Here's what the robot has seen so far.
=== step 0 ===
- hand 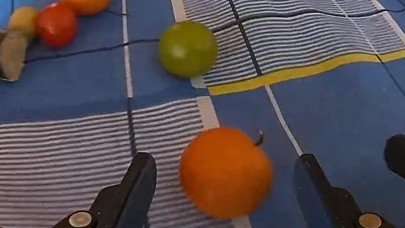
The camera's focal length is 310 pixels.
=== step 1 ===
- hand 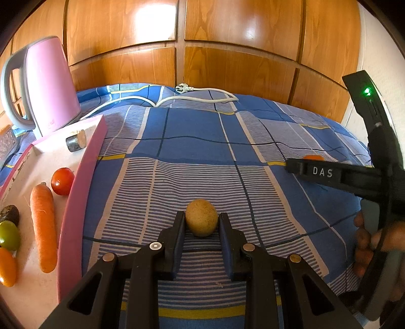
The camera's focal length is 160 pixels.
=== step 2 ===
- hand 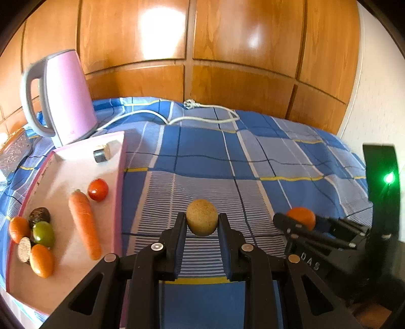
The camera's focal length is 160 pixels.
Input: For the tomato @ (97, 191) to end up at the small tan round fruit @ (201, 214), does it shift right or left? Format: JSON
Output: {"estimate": "right"}
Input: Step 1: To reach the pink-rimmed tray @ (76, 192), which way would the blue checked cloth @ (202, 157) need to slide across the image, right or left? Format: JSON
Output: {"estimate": "left"}
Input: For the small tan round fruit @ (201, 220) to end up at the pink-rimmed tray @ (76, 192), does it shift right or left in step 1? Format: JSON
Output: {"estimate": "left"}
